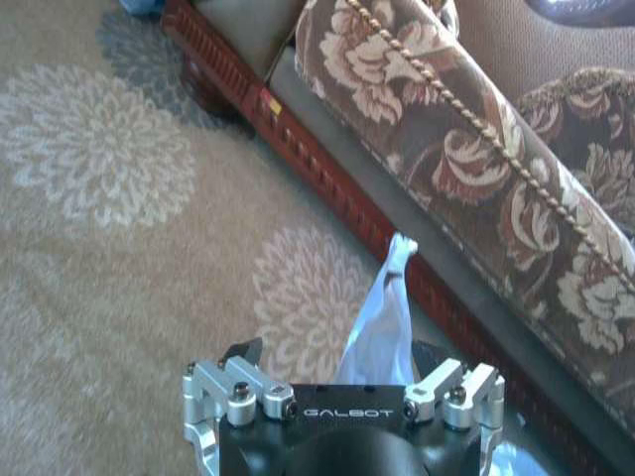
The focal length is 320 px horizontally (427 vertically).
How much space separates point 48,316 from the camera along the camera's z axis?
1.414 feet

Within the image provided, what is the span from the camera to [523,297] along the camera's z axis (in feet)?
2.261

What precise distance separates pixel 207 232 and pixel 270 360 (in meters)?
0.235

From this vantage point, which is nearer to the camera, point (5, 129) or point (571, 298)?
point (5, 129)

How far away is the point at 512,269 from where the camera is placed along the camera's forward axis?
0.677 meters

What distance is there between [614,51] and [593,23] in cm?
11.4

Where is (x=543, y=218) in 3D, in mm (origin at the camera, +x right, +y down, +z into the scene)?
(437, -35, 641)

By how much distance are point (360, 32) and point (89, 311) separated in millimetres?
568

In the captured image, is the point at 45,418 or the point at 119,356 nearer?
the point at 45,418

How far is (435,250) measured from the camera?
0.807 meters

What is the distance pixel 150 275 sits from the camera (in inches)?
21.50

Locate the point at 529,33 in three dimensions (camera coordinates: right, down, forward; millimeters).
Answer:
(816, -621, 1276)

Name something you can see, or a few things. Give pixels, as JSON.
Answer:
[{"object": "bag", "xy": [386, 326]}]

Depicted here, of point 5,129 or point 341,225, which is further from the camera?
point 341,225

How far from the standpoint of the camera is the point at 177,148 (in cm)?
72.7

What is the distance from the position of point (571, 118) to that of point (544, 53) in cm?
31.3

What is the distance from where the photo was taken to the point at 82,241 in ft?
1.658

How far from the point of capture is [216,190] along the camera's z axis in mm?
735
